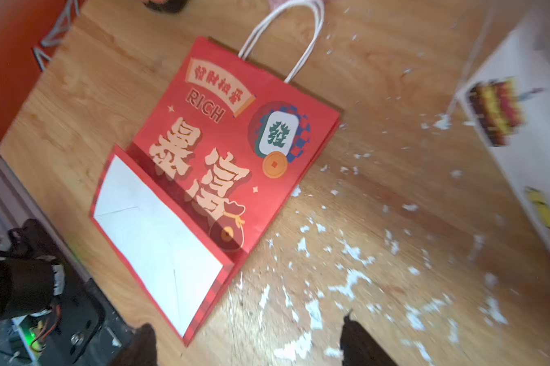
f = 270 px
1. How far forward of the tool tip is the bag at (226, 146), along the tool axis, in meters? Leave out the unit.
0.229
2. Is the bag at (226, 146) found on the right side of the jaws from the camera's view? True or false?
false
